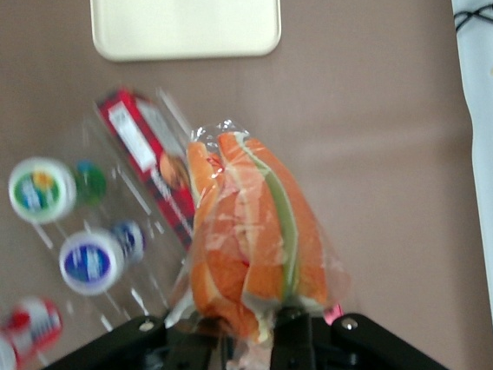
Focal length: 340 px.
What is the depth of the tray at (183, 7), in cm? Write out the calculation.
True span: about 27.2 cm
Edges: (90, 11), (280, 11)
Span in pixels = 280 - 90 = 190 px
Depth = focal length * true span / span in pixels = 340 * 27.2 / 190 = 48.7 cm
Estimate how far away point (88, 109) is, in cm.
48.0
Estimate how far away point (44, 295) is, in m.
0.487
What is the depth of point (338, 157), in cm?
50.0
